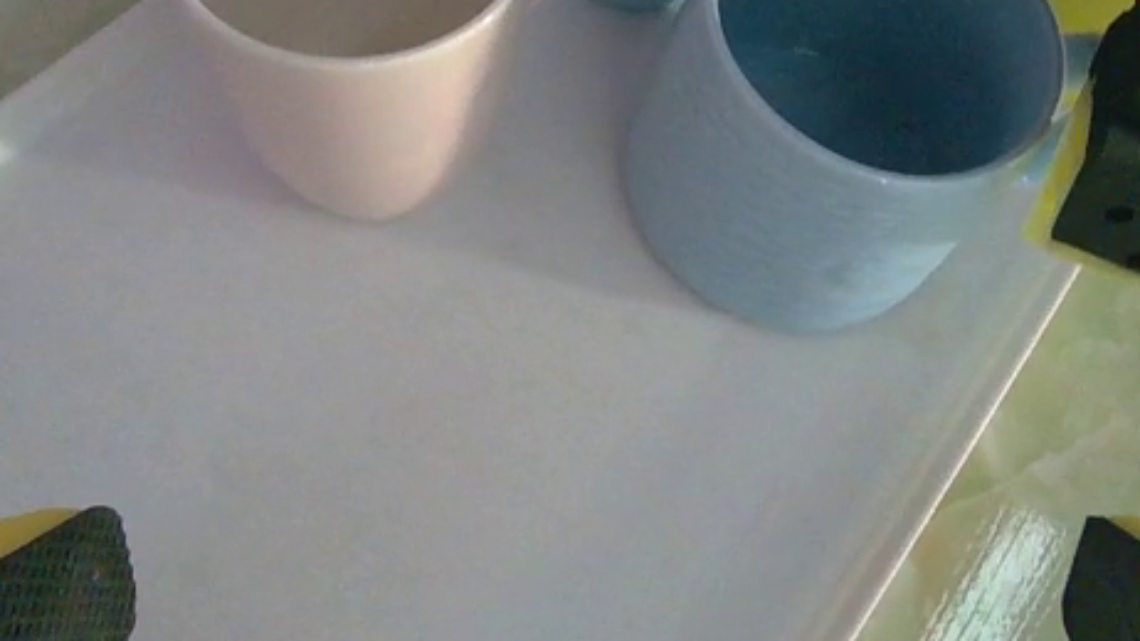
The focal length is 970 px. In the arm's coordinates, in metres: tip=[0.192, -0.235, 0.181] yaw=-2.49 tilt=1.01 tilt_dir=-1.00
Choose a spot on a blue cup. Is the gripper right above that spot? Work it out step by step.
Blue cup: pixel (855, 102)
Going straight down, the gripper lands at: (510, 629)
Gap right in the picture ≈ 0.105 m
Gap up in the picture ≈ 0.161 m
Picture right, in the arm's axes = (cos(yaw), sin(yaw)) = (cos(-2.49), sin(-2.49)) = (-0.795, -0.606)
Picture up, in the arm's axes = (-sin(yaw), cos(yaw)) = (0.606, -0.795)
Move = gap right * picture right + gap up * picture up = 0.105 * (-0.795, -0.606) + 0.161 * (0.606, -0.795) = (0.014, -0.192) m
New position = tip + move = (0.192, -0.235) + (0.014, -0.192) = (0.206, -0.427) m
Distance to move = sqrt(0.014^2 + (-0.192)^2) = 0.193 m
Lined up (within 0.02 m)? 0.193 >= 0.02, so no
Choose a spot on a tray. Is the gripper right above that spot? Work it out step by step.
Tray: pixel (410, 521)
Going straight down, the gripper lands at: (510, 629)
Gap right in the picture ≈ -0.027 m
Gap up in the picture ≈ 0.024 m
Picture right, in the arm's axes = (cos(yaw), sin(yaw)) = (cos(-2.49), sin(-2.49)) = (-0.795, -0.606)
Picture up, in the arm's axes = (-sin(yaw), cos(yaw)) = (0.606, -0.795)
Move = gap right * picture right + gap up * picture up = -0.027 * (-0.795, -0.606) + 0.024 * (0.606, -0.795) = (0.036, -0.003) m
New position = tip + move = (0.192, -0.235) + (0.036, -0.003) = (0.228, -0.238) m
Distance to move = sqrt(0.036^2 + (-0.003)^2) = 0.036 m
Lined up (within 0.02 m)? 0.036 >= 0.02, so no
